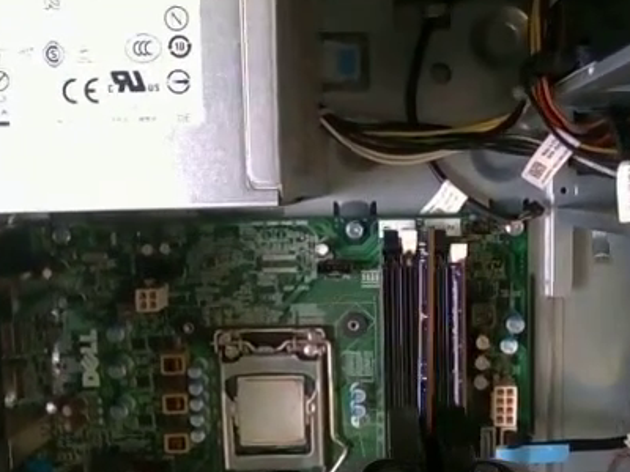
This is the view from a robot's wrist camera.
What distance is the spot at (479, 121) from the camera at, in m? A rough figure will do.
About 0.28 meters.

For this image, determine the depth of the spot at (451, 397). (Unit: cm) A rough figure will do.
About 27 centimeters.

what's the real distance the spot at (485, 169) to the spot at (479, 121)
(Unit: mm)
About 23 millimeters.

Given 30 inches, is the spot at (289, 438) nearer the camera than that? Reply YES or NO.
YES.

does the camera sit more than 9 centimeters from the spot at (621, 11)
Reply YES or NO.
YES.

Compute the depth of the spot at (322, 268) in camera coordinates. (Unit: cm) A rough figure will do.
About 28 centimeters.

